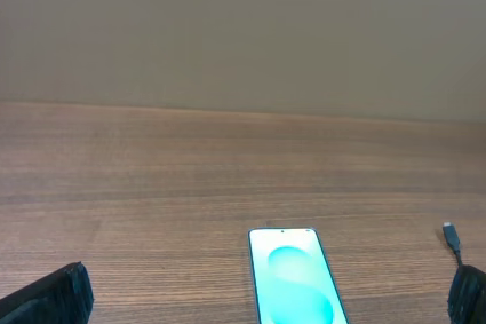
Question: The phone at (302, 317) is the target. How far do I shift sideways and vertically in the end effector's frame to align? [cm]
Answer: Right: 2.1 cm, down: 17.0 cm.

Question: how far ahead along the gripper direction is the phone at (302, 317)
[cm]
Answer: 13.1 cm.

